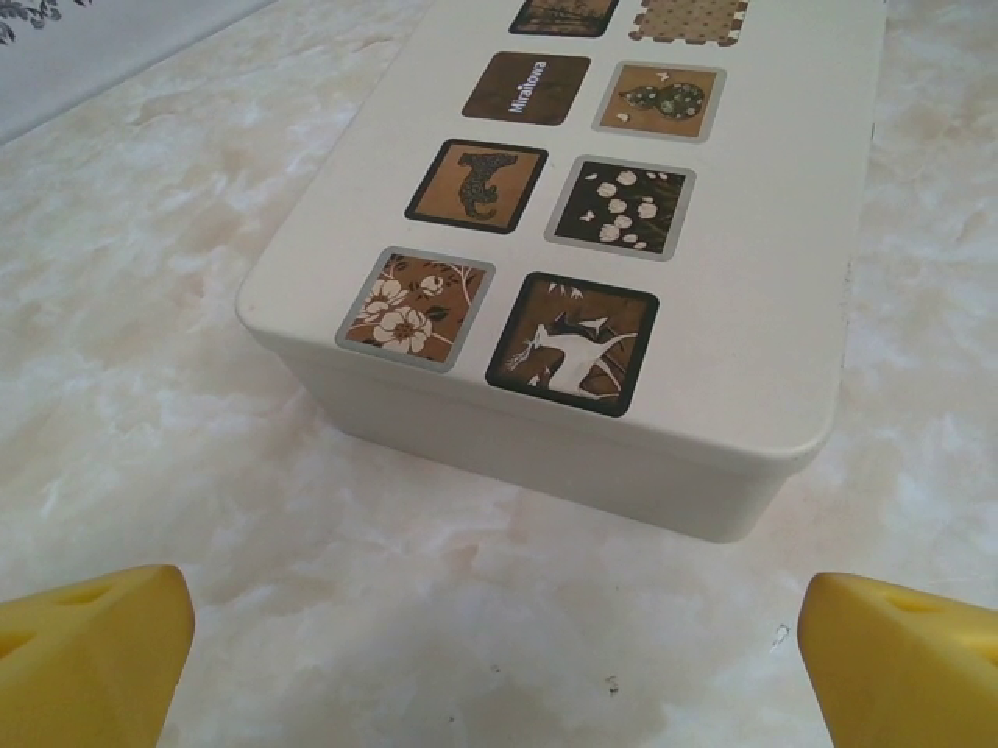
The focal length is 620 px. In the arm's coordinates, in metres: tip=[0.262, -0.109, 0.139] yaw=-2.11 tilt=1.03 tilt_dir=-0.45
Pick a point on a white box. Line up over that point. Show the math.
White box: pixel (694, 432)
Where the gripper would land: (552, 692)
Offset right in the image ≈ 0.043 m
Offset up in the image ≈ 0.048 m
Image right, in the arm's axes = (cos(yaw), sin(yaw)) = (cos(-2.11), sin(-2.11)) = (-0.513, -0.858)
Image up, in the arm's axes = (-sin(yaw), cos(yaw)) = (0.858, -0.513)
Move = offset right × image right + offset up × image up = 0.043 × (-0.513, -0.858) + 0.048 × (0.858, -0.513) = (0.019, -0.062) m
New position = tip + move = (0.262, -0.109) + (0.019, -0.062) = (0.281, -0.171) m
Length of the move = √(0.019² + (-0.062)²) = 0.065 m
Lined up before moving (within 0.02 m)? 0.065 ≥ 0.02, so no
